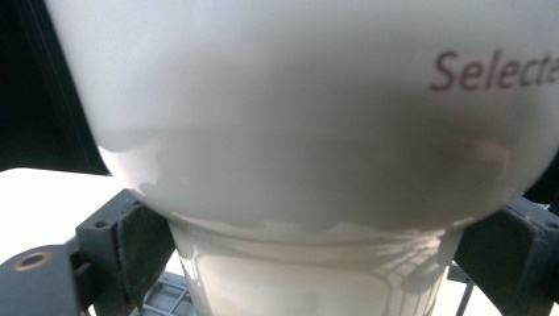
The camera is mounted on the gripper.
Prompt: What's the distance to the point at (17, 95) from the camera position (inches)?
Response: 39.6 inches

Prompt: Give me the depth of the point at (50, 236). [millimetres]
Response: 356 millimetres

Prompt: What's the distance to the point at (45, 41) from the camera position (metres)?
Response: 1.040 metres

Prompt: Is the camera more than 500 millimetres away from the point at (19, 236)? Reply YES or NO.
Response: NO

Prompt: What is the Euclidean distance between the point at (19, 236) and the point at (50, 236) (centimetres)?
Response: 3.7 centimetres

